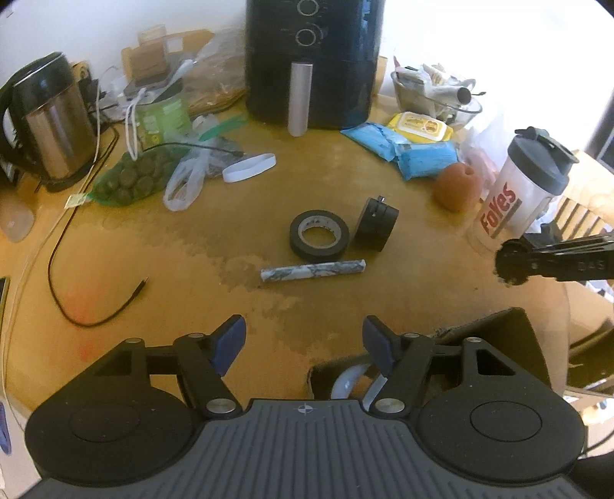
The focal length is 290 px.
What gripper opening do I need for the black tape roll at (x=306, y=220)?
7.3 centimetres
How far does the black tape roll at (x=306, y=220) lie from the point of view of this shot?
35.9 centimetres
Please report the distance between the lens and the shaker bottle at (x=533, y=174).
23.4 centimetres
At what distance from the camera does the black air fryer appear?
38.1 centimetres
